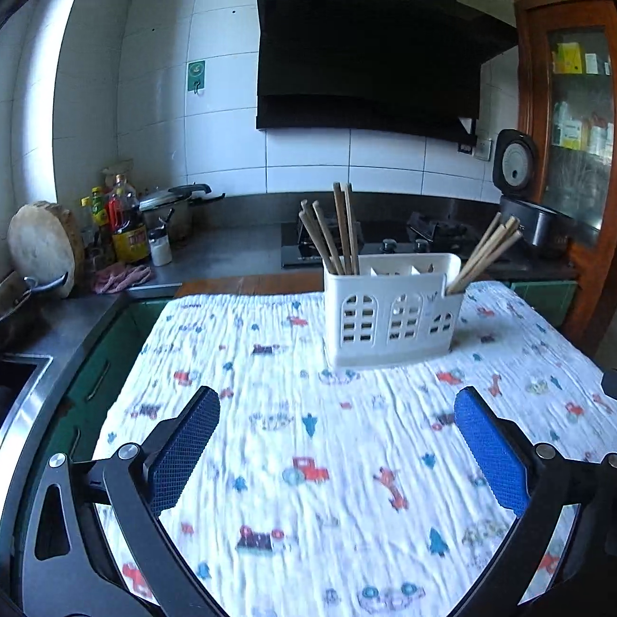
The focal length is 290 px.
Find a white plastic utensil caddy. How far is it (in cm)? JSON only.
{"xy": [387, 315], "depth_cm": 36.7}
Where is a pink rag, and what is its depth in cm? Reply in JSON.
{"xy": [116, 277], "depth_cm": 61.6}
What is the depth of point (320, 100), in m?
0.884
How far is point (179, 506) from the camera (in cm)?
20.9
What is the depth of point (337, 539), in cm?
20.1
